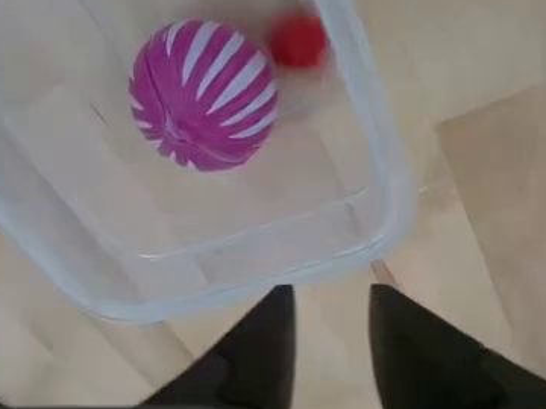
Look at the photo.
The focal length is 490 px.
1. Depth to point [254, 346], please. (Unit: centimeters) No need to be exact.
7cm
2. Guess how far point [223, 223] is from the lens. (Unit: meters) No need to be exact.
0.25m
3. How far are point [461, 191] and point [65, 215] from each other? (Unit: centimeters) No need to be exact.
20cm
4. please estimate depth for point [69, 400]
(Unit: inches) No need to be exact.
14in
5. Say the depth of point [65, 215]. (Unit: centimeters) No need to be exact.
27cm
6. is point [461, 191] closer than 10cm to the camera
no
